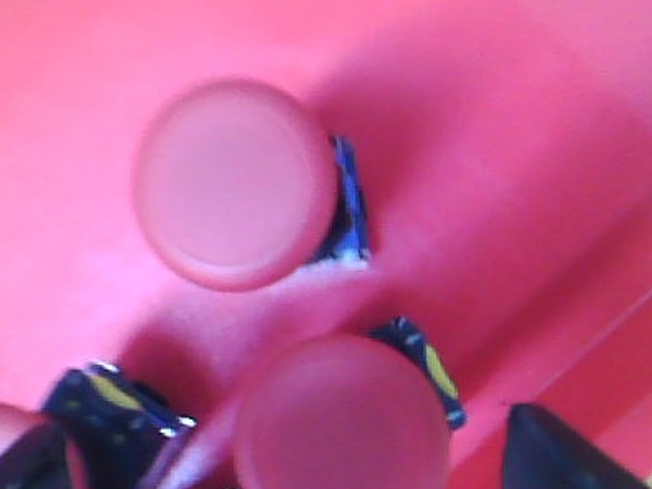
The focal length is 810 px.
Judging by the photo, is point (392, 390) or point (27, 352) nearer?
point (392, 390)

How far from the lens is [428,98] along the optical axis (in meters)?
0.218

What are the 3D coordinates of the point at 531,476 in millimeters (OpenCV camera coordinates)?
(25, 29, 103)

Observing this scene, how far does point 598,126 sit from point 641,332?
2.06 inches

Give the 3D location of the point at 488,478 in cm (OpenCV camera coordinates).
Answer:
(3.9, 5.6, 20.0)

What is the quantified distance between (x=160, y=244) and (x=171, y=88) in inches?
3.57

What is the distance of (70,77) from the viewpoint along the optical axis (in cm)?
23.0

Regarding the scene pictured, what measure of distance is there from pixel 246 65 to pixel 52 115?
0.190 ft

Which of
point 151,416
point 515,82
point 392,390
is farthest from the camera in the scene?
point 515,82

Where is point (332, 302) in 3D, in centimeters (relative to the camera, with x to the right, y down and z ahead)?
(0.2, 1.6, 21.9)

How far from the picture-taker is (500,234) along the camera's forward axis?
214mm

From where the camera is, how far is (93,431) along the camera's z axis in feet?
0.604

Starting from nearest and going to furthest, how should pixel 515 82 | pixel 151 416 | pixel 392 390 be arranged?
pixel 392 390, pixel 151 416, pixel 515 82

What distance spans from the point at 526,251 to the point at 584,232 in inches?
0.58

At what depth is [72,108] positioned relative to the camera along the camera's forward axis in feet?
0.754

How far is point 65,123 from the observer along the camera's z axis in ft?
0.754

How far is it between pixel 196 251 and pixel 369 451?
4.6 cm

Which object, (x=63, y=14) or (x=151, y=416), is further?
(x=63, y=14)

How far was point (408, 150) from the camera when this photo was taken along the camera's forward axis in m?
0.218

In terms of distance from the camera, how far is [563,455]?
0.097 m

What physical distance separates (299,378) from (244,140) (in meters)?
0.043

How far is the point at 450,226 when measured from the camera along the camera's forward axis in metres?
0.216

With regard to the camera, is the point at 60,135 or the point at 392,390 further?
the point at 60,135
